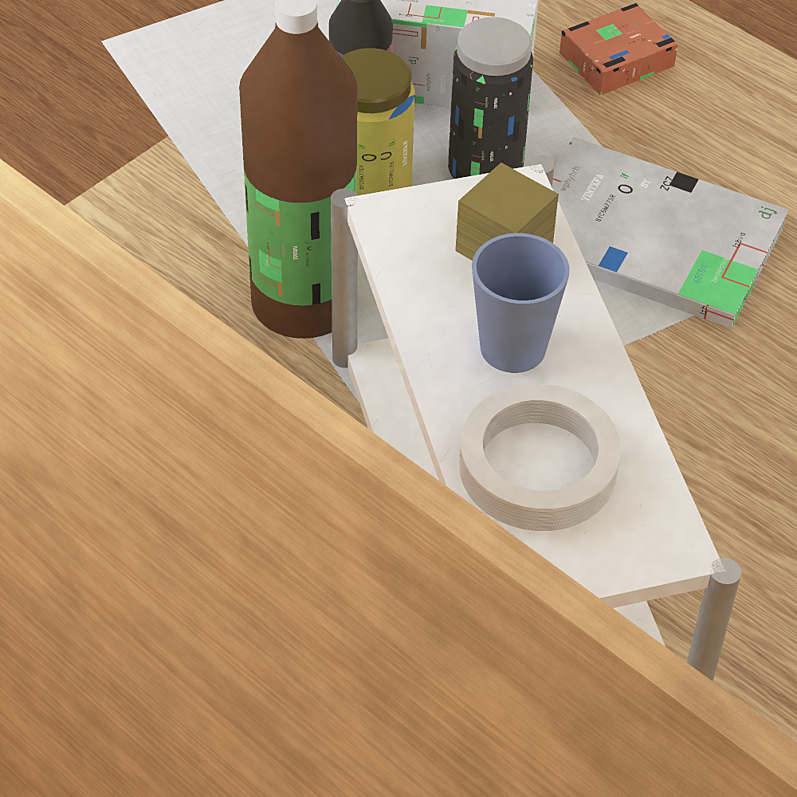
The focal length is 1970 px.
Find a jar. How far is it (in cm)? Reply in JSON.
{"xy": [489, 96], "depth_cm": 164.3}
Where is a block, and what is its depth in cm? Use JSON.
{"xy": [504, 210], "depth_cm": 139.1}
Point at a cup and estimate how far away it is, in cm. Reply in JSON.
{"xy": [517, 277], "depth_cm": 135.7}
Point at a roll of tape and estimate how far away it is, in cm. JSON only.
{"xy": [531, 502], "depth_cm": 125.9}
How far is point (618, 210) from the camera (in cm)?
170.0
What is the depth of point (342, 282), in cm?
152.4
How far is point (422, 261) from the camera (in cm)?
142.8
